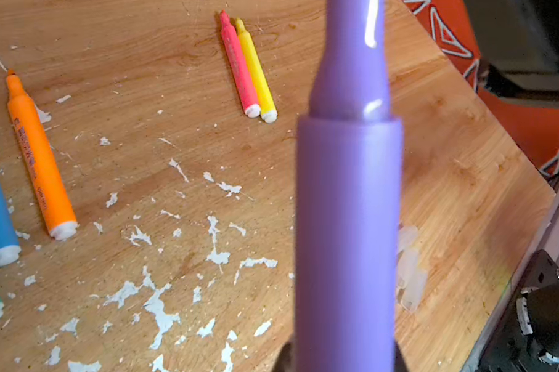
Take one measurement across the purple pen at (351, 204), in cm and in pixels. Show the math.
Actual size ≈ 1.4 cm
Endpoints: (296, 203), (399, 205)
Size in pixels = √((399 − 296)² + (205 − 203)²) = 103 px
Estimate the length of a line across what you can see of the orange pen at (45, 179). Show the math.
Actual size ≈ 12.2 cm
Endpoints: (8, 72), (66, 238)
Size in pixels = √((66 − 8)² + (238 − 72)²) = 176 px
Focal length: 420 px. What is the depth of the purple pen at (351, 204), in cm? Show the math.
Distance = focal length × actual size / size in pixels = 420 × 1.4 / 103 = 5.7 cm
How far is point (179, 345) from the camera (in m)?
0.270
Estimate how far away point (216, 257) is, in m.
0.312
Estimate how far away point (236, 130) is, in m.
0.382
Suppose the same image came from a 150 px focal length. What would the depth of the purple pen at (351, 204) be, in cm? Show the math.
Distance = focal length × actual size / size in pixels = 150 × 1.4 / 103 = 2.0 cm
